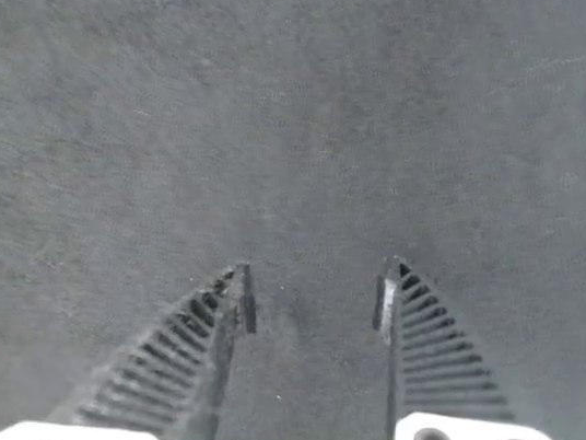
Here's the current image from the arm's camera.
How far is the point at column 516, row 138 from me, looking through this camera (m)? roughly 0.186 m
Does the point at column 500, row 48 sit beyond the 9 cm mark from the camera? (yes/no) yes
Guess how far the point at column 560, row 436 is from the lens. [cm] roughly 20.5 cm
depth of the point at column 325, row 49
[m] roughly 0.174 m
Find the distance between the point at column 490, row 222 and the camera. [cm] roughly 19.0 cm
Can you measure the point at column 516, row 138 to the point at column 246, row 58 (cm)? roughly 10.4 cm
